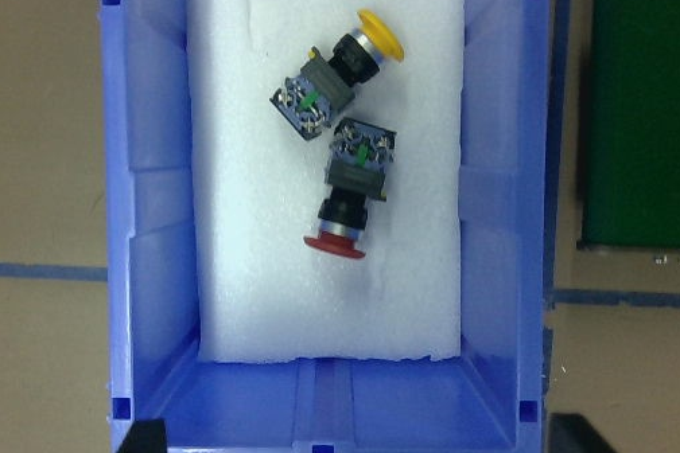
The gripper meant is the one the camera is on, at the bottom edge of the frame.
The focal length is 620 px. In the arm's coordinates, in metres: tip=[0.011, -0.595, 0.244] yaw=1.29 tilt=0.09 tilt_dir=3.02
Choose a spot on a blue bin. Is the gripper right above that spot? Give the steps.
Blue bin: at (459, 414)
Going straight down, the gripper lands at: (333, 292)
Gap right in the image: about 0.061 m
Gap up in the image: about -0.054 m
Image right, in the arm's axes = (cos(yaw), sin(yaw)) = (cos(1.29), sin(1.29)) = (0.277, 0.961)
Image up, in the arm's axes = (-sin(yaw), cos(yaw)) = (-0.961, 0.277)
Move = gap right * image right + gap up * image up = 0.061 * (0.277, 0.961) + (-0.054) * (-0.961, 0.277) = (0.069, 0.044) m
New position = tip + move = (0.011, -0.595) + (0.069, 0.044) = (0.080, -0.551) m
Length of the move = sqrt(0.069^2 + 0.044^2) = 0.082 m
Lined up (within 0.02 m)? 0.082 >= 0.02, so no
